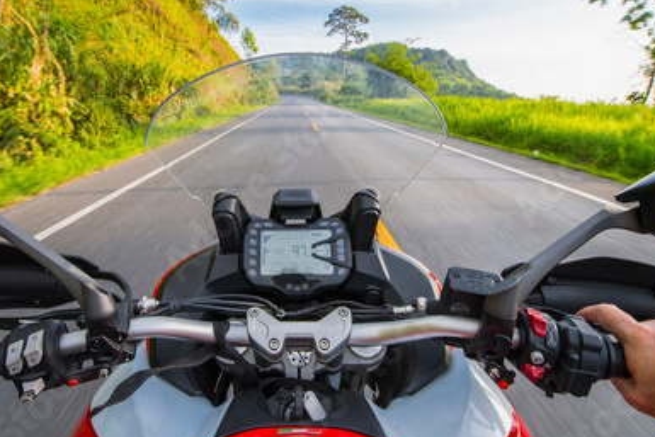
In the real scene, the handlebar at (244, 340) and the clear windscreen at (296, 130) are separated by 36.3 cm, point to point.
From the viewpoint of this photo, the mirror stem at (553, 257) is 46.1 cm away.
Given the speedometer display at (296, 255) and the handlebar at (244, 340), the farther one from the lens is the speedometer display.
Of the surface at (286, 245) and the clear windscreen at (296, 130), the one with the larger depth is the clear windscreen at (296, 130).
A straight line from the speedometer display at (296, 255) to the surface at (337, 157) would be 18.7 cm long.
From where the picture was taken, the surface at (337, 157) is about 72.6 cm away.
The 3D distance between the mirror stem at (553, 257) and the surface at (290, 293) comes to 29.4 cm.
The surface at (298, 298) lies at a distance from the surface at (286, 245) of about 6.8 cm.
